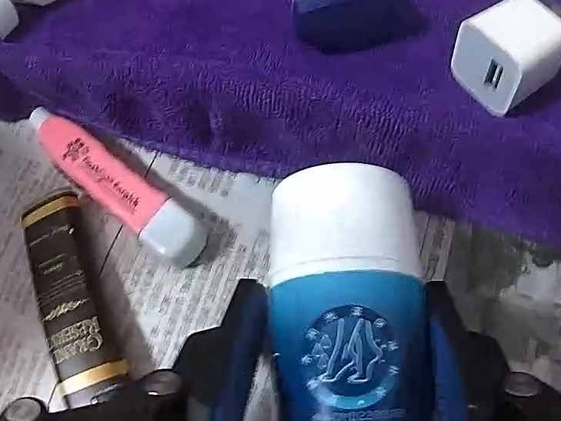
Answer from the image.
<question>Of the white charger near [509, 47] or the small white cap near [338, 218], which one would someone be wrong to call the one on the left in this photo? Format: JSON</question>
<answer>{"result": "the white charger"}</answer>
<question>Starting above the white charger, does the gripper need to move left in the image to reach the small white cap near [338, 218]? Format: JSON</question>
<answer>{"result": "yes"}</answer>
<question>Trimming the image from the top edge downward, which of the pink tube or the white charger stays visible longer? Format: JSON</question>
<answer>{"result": "the pink tube"}</answer>
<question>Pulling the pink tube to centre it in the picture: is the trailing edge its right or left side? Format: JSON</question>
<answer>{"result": "left"}</answer>
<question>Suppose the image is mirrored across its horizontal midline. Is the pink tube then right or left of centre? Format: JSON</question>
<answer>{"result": "left"}</answer>
